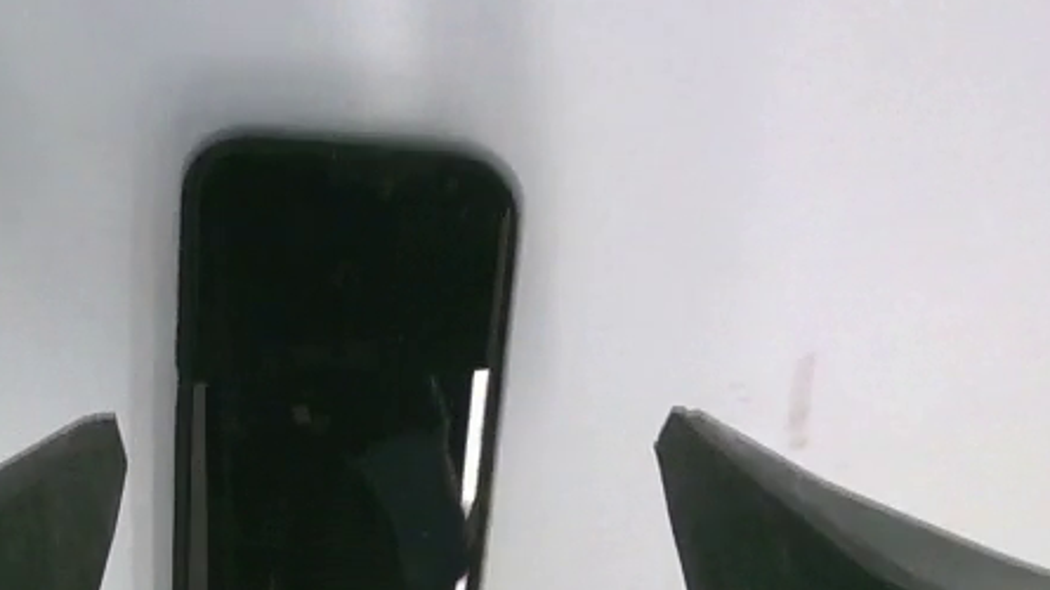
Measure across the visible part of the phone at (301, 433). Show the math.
Physical size ≈ 7.4 cm
Edges: (177, 425), (495, 447)
Apparent size = sqrt((495 - 177)^2 + (447 - 425)^2) = 319 px
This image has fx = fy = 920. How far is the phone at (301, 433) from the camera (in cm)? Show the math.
Depth = focal length * physical size / apparent size = 920 * 7.4 / 319 = 21.3 cm
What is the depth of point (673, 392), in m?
0.227
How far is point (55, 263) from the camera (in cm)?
20.6
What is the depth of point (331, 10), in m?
0.198
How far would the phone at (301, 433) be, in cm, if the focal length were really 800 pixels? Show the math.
Depth = focal length * physical size / apparent size = 800 * 7.4 / 319 = 18.6 cm
